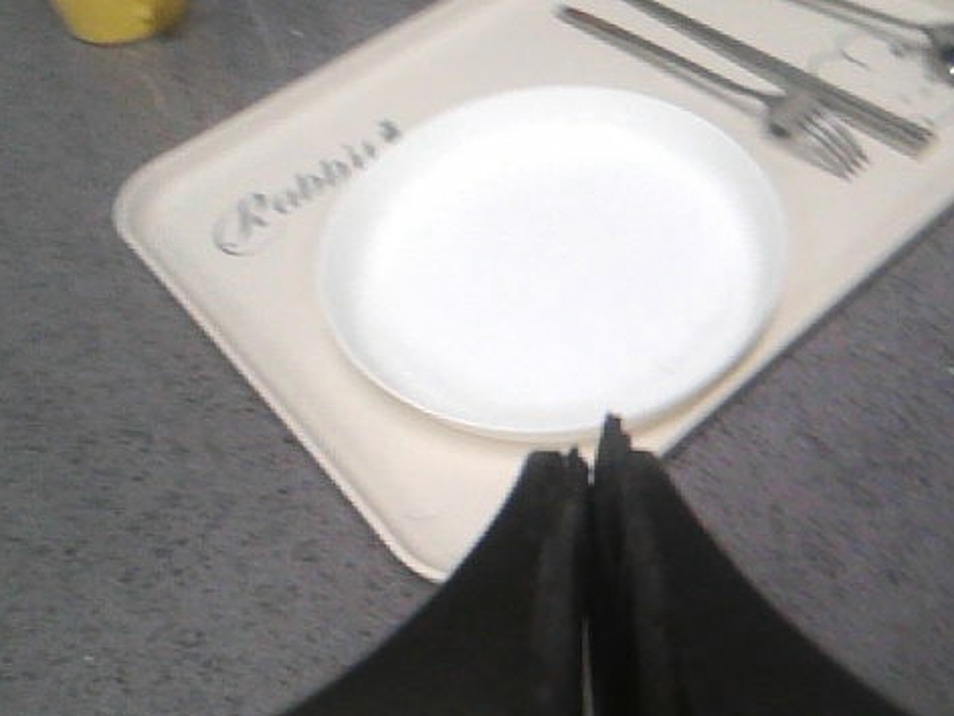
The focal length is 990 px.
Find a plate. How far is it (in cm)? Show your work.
Position in the image: (556, 259)
Endpoints: (320, 263), (783, 263)
Apparent size = 783 - 320 = 463 px
True size ≈ 18.2 cm
Depth = focal length * true size / apparent size = 990 * 18.2 / 463 = 38.9 cm
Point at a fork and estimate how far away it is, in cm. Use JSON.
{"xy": [799, 118], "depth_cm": 45.3}
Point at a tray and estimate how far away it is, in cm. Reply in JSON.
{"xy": [223, 213], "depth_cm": 44.6}
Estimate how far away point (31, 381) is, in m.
0.394
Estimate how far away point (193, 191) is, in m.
0.458
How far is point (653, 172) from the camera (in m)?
0.436
